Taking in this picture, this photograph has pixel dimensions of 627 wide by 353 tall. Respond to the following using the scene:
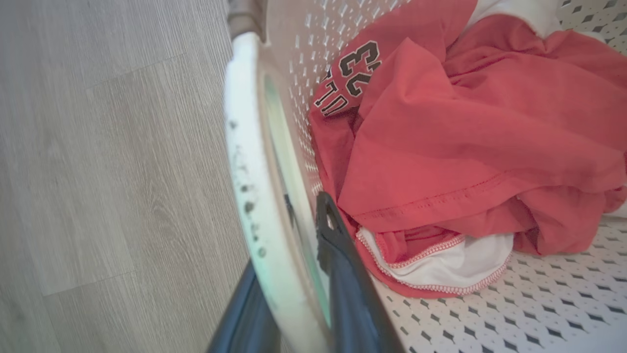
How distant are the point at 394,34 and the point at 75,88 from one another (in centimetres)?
51.5

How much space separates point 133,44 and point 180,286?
40.3cm

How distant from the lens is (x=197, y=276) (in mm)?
371

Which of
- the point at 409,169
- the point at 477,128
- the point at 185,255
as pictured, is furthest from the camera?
the point at 185,255

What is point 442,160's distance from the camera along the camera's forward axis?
13.7cm

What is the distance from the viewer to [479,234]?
153 mm

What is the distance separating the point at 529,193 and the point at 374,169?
0.096m

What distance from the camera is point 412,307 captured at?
0.155 meters

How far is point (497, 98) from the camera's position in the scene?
0.148 metres

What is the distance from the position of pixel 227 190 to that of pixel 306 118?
0.247 m

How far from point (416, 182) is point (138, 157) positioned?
418mm

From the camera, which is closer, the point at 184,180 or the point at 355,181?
the point at 355,181

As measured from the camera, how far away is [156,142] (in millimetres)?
379

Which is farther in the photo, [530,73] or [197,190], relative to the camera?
[197,190]

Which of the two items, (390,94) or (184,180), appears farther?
(184,180)

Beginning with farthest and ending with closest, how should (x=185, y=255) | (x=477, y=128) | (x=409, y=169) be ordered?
(x=185, y=255)
(x=409, y=169)
(x=477, y=128)

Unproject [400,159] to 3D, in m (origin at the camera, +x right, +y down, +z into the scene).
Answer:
(0.052, -0.005, 0.141)

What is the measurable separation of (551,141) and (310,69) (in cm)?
14.0

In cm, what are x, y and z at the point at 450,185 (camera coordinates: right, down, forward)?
(8.1, 1.0, 13.8)

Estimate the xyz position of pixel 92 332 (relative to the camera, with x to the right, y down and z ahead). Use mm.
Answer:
(-372, 279, 382)

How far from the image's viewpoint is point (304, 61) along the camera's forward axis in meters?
0.144

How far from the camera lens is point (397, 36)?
0.158m

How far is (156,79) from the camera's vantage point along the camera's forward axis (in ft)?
1.257
